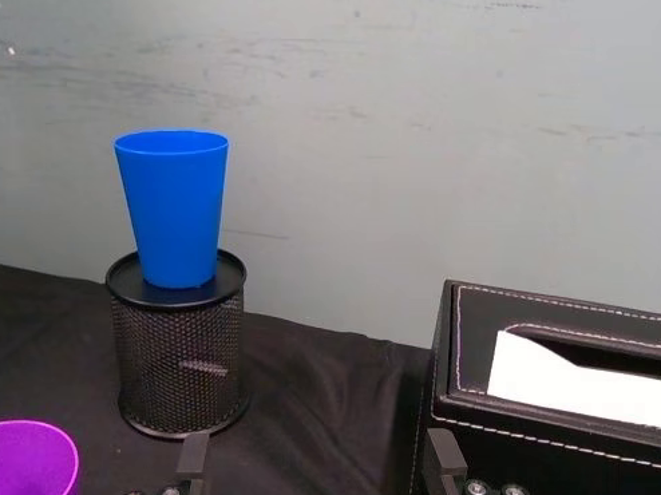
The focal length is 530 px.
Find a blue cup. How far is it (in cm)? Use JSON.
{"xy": [171, 167], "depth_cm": 26.6}
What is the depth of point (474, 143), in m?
0.634
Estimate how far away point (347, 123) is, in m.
0.667
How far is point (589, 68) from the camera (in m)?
0.568
